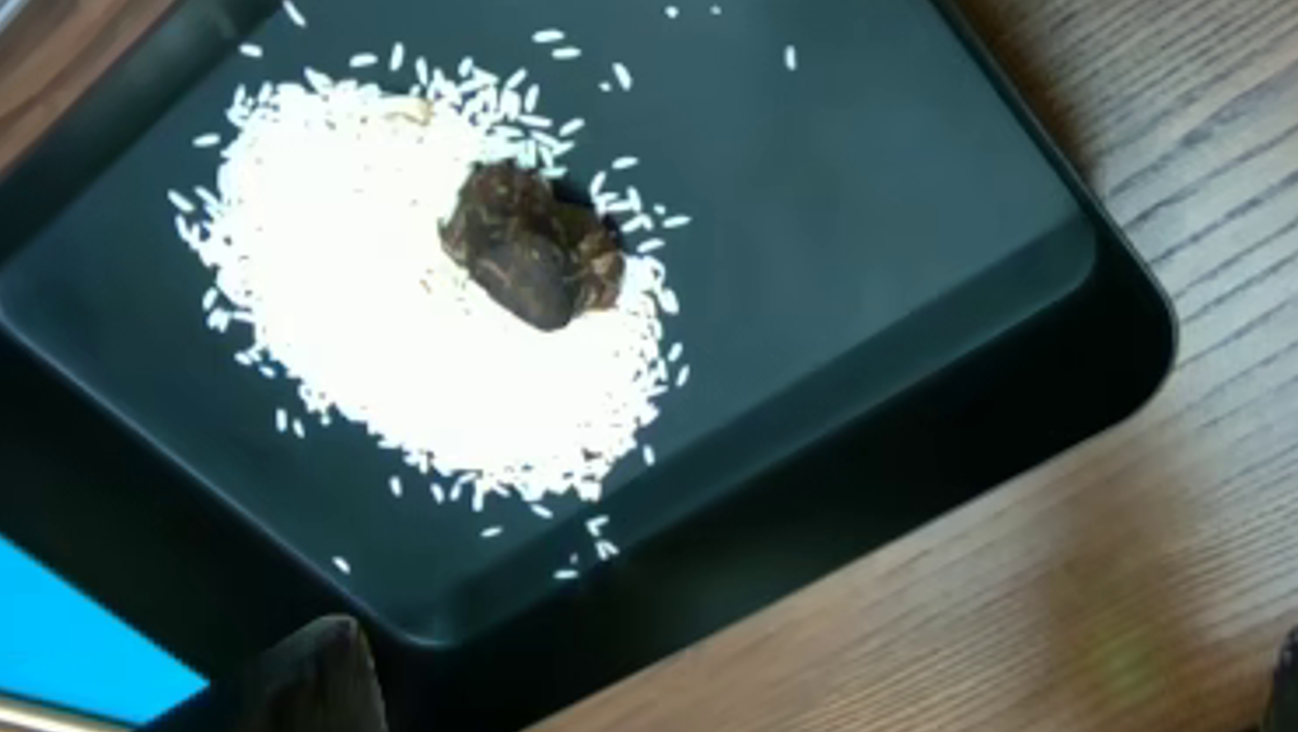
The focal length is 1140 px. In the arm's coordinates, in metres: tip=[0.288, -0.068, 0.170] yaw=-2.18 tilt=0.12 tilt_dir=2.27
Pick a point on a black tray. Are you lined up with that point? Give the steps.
Black tray: pixel (921, 327)
Going straight down, the gripper lands at: (845, 11)
Gap right in the image ≈ 0.020 m
Gap up in the image ≈ -0.081 m
Image right, in the arm's axes = (cos(yaw), sin(yaw)) = (cos(-2.18), sin(-2.18)) = (-0.572, -0.820)
Image up, in the arm's axes = (-sin(yaw), cos(yaw)) = (0.820, -0.572)
Move = gap right × image right + gap up × image up = 0.020 × (-0.572, -0.820) + (-0.081) × (0.820, -0.572) = (-0.078, 0.030) m
Target = tip + move = (0.288, -0.068) + (-0.078, 0.030) = (0.210, -0.038) m
Length of the move = √((-0.078)² + 0.030²) = 0.084 m
Lined up (within 0.02 m)? 0.084 ≥ 0.02, so no
